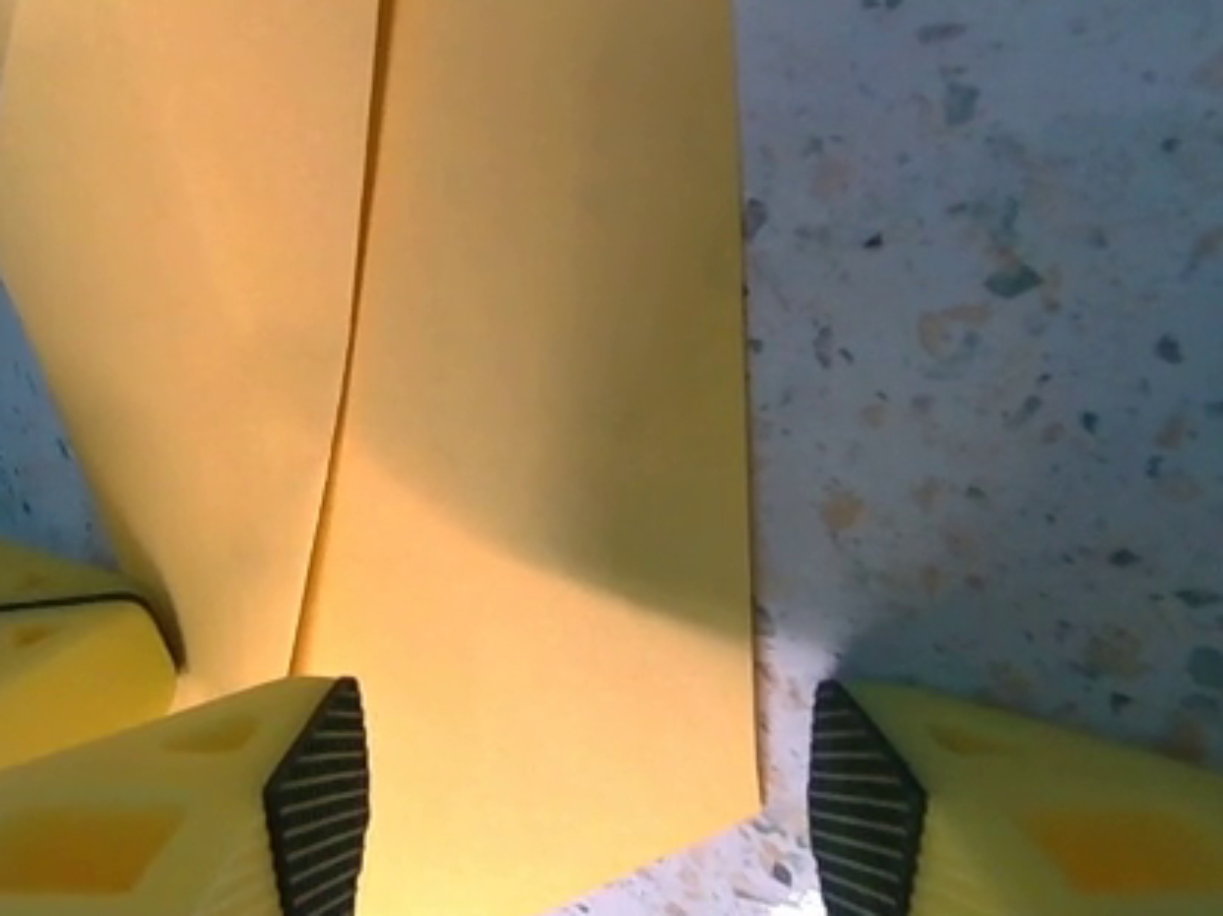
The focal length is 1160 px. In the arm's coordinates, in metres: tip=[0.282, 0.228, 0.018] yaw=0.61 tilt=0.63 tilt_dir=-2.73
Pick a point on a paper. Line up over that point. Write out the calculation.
Paper: at (524, 559)
Where the gripper would land: (660, 664)
Error right in the picture ≈ -0.015 m
Error up in the picture ≈ 0.005 m
Picture right, in the arm's axes = (cos(yaw), sin(yaw)) = (cos(0.61), sin(0.61)) = (0.820, 0.573)
Picture up, in the arm's axes = (-sin(yaw), cos(yaw)) = (-0.573, 0.820)
Move = error right * picture right + error up * picture up = -0.015 * (0.820, 0.573) + 0.005 * (-0.573, 0.820) = (-0.015, -0.004) m
Target = tip + move = (0.282, 0.228) + (-0.015, -0.004) = (0.267, 0.224) m
Distance to move = sqrt((-0.015)^2 + (-0.004)^2) = 0.016 m
Lined up to begin with (within 0.02 m)? 0.016 < 0.02, so yes
